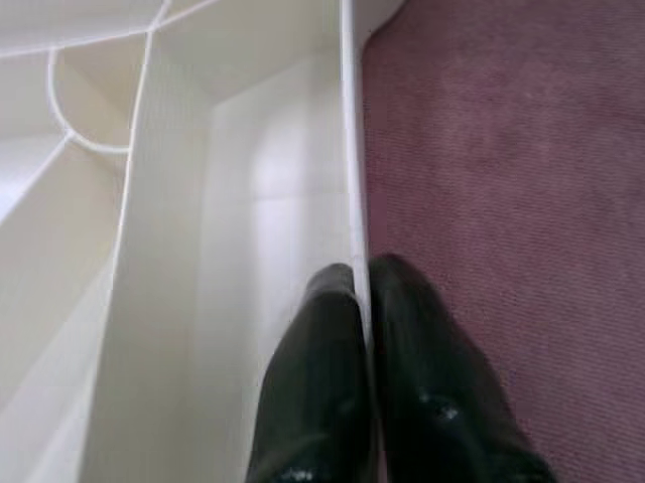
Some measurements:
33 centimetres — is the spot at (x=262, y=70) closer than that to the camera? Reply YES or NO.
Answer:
YES
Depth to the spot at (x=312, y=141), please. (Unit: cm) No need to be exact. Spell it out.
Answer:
sixteen centimetres
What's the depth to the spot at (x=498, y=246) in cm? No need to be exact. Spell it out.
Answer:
thirteen centimetres
